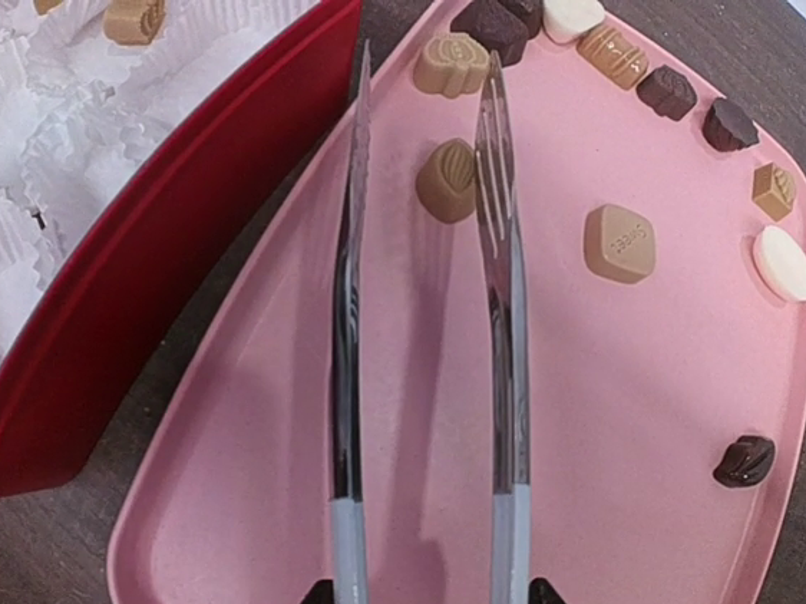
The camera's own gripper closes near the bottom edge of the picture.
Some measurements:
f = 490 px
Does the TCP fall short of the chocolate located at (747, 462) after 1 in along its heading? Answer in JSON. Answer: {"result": true}
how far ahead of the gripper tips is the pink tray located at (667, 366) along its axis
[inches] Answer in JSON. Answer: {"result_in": 3.4}
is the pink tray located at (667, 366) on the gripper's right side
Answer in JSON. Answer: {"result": true}
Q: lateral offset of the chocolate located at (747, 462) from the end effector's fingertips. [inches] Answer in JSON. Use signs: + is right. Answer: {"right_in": 4.9}
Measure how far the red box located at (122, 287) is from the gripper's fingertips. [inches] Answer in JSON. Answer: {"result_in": 3.8}
